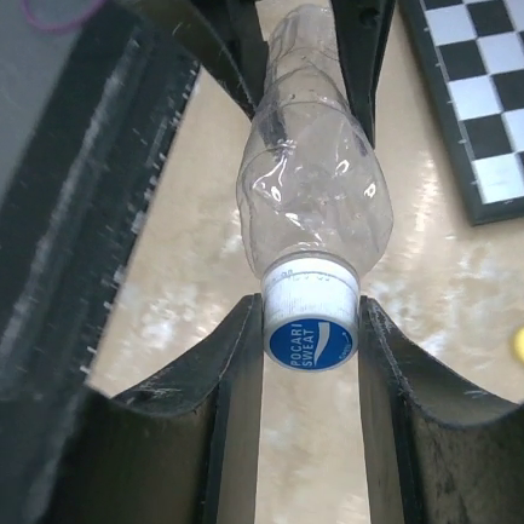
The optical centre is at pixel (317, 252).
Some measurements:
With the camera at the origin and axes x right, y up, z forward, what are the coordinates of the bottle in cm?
(0.0, 1.3, 16.3)
